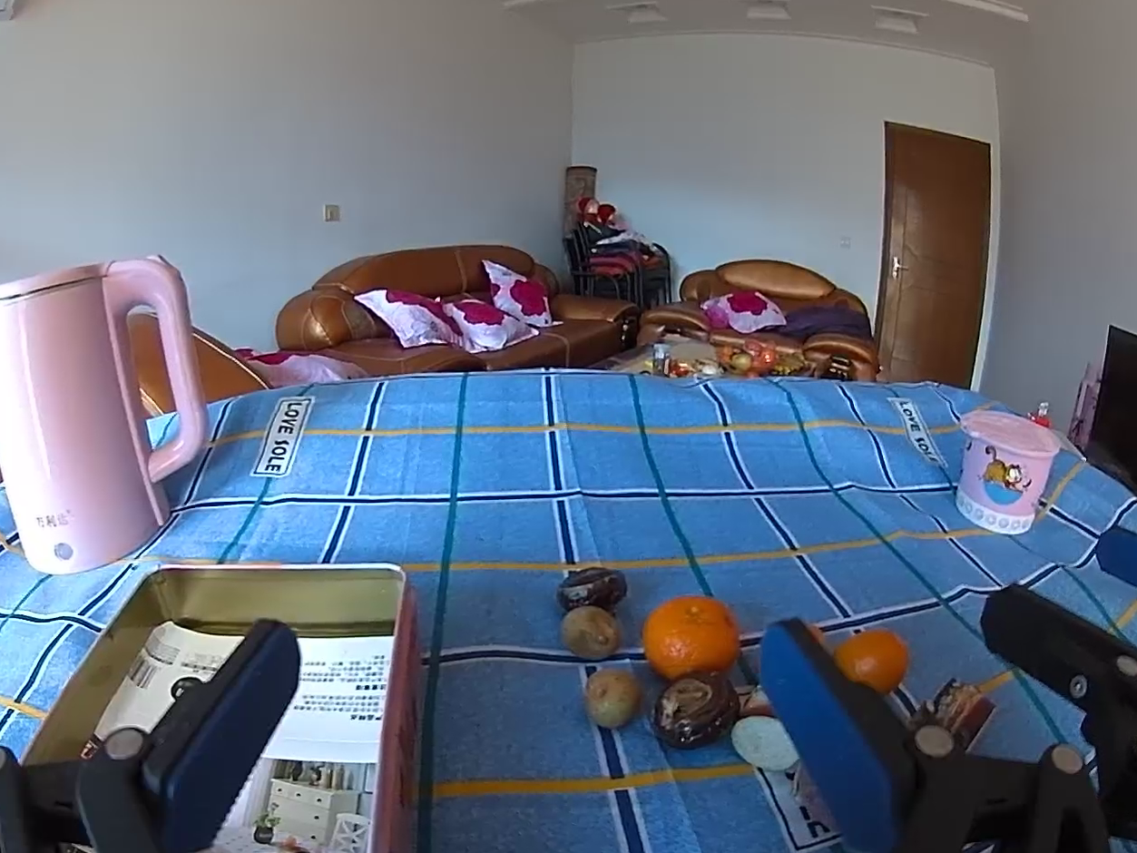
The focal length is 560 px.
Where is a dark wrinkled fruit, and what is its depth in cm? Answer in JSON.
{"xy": [596, 584], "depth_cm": 28.1}
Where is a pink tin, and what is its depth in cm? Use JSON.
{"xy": [1004, 437], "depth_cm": 33.6}
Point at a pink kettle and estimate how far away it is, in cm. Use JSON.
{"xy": [82, 470], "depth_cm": 30.0}
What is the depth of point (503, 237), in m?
3.726
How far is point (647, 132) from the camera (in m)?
3.853
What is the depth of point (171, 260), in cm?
188.3
